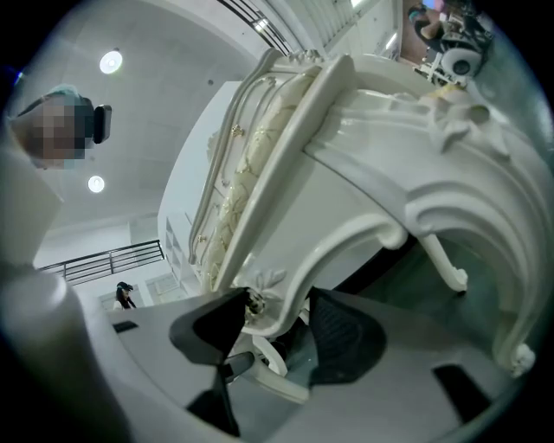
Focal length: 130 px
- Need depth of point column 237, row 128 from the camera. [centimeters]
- The range from the camera to point column 237, row 128 is 29.1 cm.
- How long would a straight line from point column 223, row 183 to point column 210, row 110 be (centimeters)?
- As the crow flies, point column 223, row 183 to point column 210, row 110 is 140.1 cm.
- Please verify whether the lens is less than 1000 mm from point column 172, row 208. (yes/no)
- no
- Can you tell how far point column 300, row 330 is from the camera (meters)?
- Measured from the camera, point column 300, row 330 is 0.703 m away.
